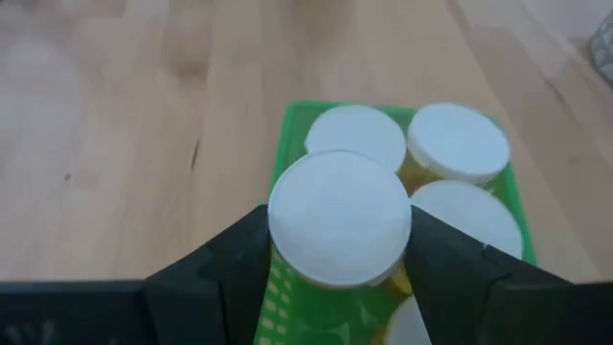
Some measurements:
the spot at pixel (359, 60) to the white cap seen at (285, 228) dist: 219 mm.
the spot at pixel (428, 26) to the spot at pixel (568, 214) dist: 203 mm.
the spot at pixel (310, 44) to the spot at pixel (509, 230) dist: 231 mm.
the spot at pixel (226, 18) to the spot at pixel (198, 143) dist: 157 mm.
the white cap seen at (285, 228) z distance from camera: 97 mm.
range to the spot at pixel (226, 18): 313 mm.
